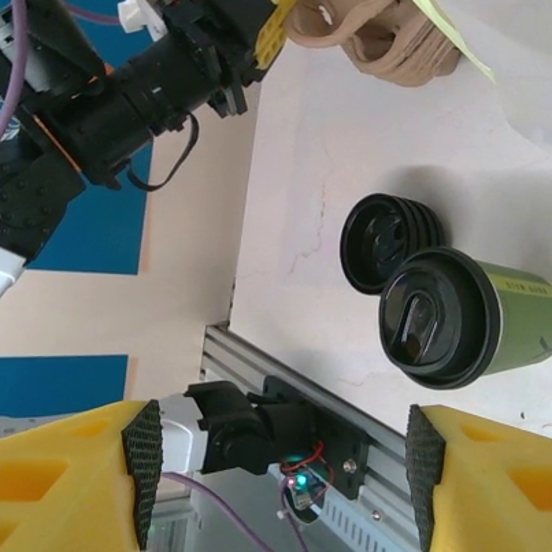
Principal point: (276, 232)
In centimeters, what are the coordinates of the cup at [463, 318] in a camera-aligned frame (x forward, y left, z up) whose origin is the gripper's fingertip point?
Answer: 21.3, -10.5, -1.5
With the camera at the origin and axes x forward, y left, z up, what are the coordinates of the black lid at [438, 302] in centimeters?
Answer: 32.3, -9.7, -4.2
